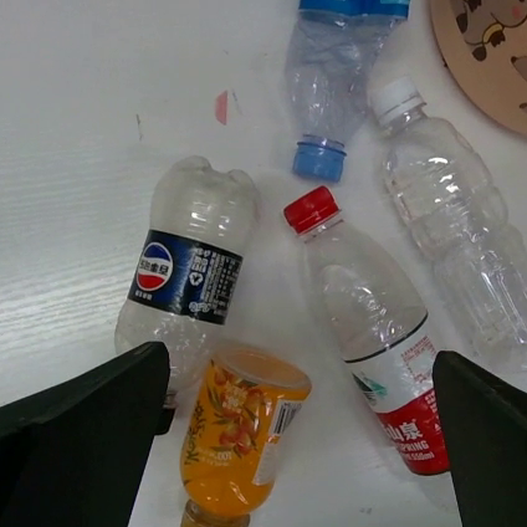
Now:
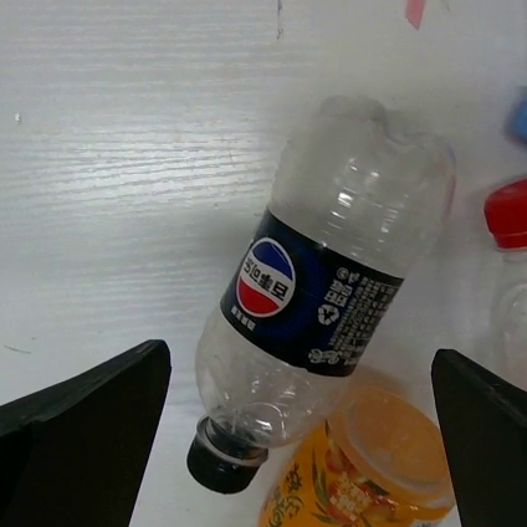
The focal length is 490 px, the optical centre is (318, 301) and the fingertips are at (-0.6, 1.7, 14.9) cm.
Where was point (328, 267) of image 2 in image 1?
[190, 249]
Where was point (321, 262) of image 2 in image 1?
[185, 247]
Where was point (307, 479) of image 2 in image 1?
[206, 402]
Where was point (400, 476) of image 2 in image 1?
[265, 378]
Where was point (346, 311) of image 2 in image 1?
[206, 275]
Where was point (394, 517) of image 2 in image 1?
[265, 400]
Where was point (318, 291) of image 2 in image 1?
[187, 264]
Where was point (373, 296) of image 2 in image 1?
[222, 265]
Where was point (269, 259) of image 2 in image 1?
[154, 253]
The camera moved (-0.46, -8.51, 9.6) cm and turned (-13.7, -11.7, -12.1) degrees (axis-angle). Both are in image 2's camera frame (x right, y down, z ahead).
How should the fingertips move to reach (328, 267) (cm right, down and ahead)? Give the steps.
Match in image 1: (190, 249)
Lens distortion: small
Without the rotation = (190, 249) rotated by (13.7, 11.7, 12.1) degrees = (315, 112)
Disparity in y = 112 − 267 = -155 px
Pixels from centre = 112 − 301 = -189 px
Depth = (focal length × move down − pixels from centre × move ahead) / disparity = (490 × (-8.51) − (-189) × 9.6) / (-155) = (-4169.9 − (-1814.4)) / (-155) = -2355.5 / (-155) = 15.2 cm
Right of the camera = (x − centre x) × depth / focal length = (328 − 318) × 15.2 / 490 = 0.3 cm
Down from the camera = (y − centre y) × depth / focal length = (267 − 301) × 15.2 / 490 = -1.1 cm
Offset = (right, down, depth) − fingertips = (0.3, -1.1, 15.2) − (-0.6, 1.7, 14.9) = (0.9, -2.8, 0.3) cm
If I closed now, would that point be between the fingertips? no
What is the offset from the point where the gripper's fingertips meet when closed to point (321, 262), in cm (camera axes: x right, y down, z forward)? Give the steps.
Match in image 1: (185, 247)
Lens distortion: small
Without the rotation = (185, 247) rotated by (13.7, 11.7, 12.1) degrees = (310, 109)
Disparity in y = 109 − 262 = -153 px
Pixels from centre = 109 − 301 = -192 px
Depth = (focal length × move down − pixels from centre × move ahead) / disparity = (490 × (-8.51) − (-192) × 9.6) / (-153) = (-4169.9 − (-1843.2)) / (-153) = -2326.7 / (-153) = 15.2 cm
Right of the camera = (x − centre x) × depth / focal length = (321 − 318) × 15.2 / 490 = 0.1 cm
Down from the camera = (y − centre y) × depth / focal length = (262 − 301) × 15.2 / 490 = -1.2 cm
Offset = (right, down, depth) − fingertips = (0.1, -1.2, 15.2) − (-0.6, 1.7, 14.9) = (0.7, -2.9, 0.3) cm
If I closed now, would that point be between the fingertips? no
